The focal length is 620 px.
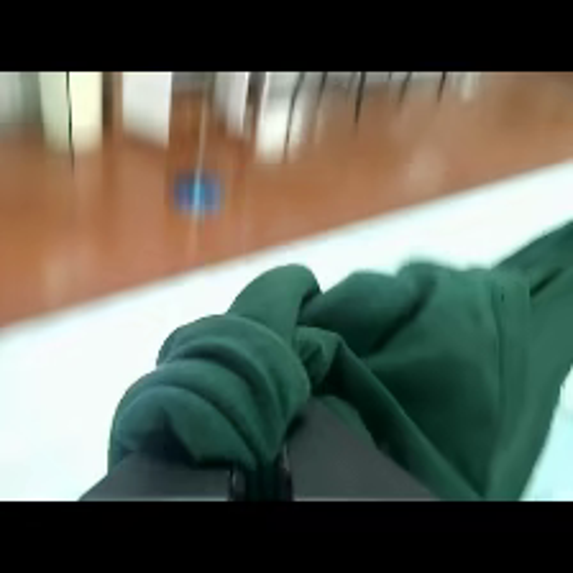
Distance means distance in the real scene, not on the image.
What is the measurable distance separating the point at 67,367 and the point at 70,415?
8.1 cm

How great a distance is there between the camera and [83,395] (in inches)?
31.99

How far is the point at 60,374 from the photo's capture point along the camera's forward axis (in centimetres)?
82.9

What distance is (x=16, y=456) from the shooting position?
2.398ft

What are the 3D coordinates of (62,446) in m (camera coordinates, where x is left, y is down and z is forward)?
(0.250, 0.184, 0.752)

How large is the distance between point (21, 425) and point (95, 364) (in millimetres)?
131

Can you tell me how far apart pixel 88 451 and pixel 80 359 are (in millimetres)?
150

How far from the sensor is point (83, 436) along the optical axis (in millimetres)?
768

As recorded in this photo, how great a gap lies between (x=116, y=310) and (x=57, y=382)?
0.519 ft

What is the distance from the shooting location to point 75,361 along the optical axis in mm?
850

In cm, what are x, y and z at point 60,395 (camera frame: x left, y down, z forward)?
(27.1, 13.0, 80.6)

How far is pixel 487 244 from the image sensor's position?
126.2cm

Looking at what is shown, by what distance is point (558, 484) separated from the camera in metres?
0.85

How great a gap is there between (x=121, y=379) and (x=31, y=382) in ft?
0.38

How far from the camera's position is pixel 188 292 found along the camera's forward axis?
99.6cm

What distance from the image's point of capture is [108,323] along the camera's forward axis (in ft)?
3.00

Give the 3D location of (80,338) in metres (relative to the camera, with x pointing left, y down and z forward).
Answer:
(0.267, 0.061, 0.882)

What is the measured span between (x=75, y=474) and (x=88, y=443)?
0.144 ft
